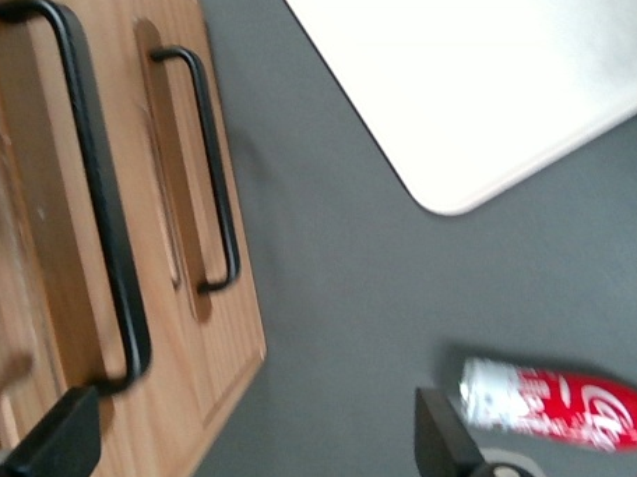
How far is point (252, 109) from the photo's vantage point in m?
0.466

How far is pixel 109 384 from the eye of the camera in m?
0.226

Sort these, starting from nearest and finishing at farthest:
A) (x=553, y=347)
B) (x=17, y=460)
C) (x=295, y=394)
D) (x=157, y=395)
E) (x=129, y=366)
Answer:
(x=17, y=460) → (x=129, y=366) → (x=157, y=395) → (x=553, y=347) → (x=295, y=394)

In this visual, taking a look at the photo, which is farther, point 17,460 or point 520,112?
point 520,112

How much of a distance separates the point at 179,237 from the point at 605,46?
35.0 cm

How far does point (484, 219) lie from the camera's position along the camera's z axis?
454mm

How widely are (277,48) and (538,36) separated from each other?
0.686ft

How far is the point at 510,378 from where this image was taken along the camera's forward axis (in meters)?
0.452

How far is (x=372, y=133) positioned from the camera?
455 mm

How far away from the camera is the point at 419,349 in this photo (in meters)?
0.482

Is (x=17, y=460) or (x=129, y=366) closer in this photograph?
(x=17, y=460)

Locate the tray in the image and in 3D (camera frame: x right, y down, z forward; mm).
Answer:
(488, 3), at (133, -186, 423)

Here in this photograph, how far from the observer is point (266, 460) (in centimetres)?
52.8

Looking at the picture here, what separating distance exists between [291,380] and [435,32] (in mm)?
330

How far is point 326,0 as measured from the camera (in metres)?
0.438

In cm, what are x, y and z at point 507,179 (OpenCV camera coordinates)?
(15.3, -4.9, 44.5)

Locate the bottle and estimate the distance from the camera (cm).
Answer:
(592, 409), 43.9 cm

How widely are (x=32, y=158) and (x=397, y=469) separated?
16.92 inches

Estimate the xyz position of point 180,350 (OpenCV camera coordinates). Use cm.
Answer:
(-8.1, 6.6, 31.6)
